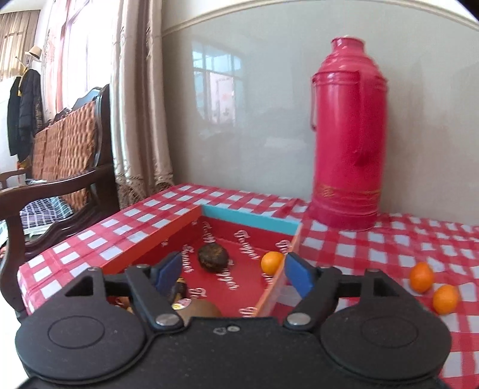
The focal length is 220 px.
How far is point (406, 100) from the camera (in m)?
0.344
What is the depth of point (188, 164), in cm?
70.4
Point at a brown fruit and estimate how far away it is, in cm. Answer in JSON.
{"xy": [198, 309], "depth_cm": 17.9}
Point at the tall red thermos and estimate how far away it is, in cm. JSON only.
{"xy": [347, 134], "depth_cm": 31.9}
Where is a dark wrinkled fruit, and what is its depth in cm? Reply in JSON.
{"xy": [213, 256], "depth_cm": 28.4}
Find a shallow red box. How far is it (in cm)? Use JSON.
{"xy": [168, 236], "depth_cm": 29.9}
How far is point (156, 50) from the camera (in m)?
0.538
